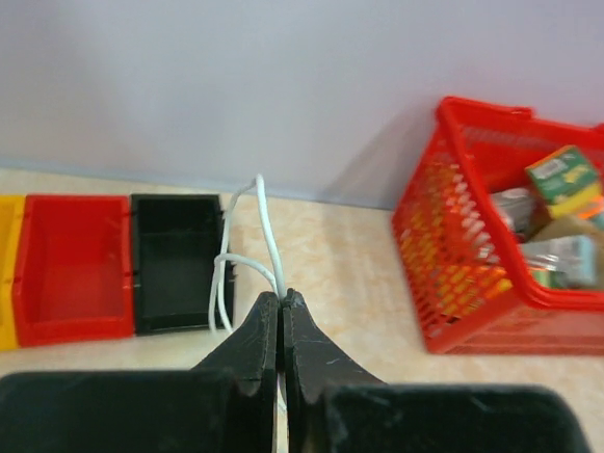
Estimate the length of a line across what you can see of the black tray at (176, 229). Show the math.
Physical size ≈ 17.9 cm
Opposite edges: (176, 195), (176, 328)
Size in the image = 328 - 195 = 133 px
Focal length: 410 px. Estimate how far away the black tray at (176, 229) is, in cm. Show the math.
Distance = focal length · physical size / size in the image = 410 · 17.9 / 133 = 55.2 cm
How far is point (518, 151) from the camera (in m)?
0.629
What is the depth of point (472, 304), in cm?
49.1
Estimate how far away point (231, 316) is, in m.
0.538
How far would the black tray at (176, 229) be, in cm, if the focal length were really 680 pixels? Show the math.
Distance = focal length · physical size / size in the image = 680 · 17.9 / 133 = 91.5 cm
